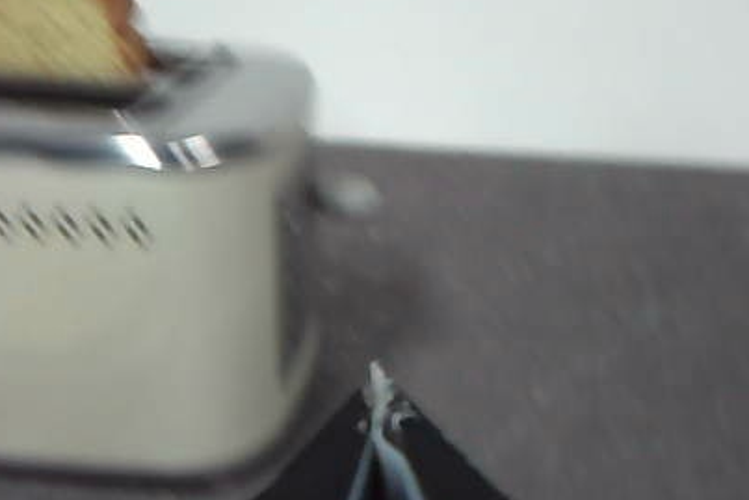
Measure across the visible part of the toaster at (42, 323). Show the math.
True size ~ 17.2 cm
Edge pixels: (41, 465), (46, 84)
Apparent size = sqrt((46 - 41)**2 + (465 - 84)**2) = 381 px
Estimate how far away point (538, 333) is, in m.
0.515
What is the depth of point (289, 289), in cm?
38.1
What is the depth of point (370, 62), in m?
0.750
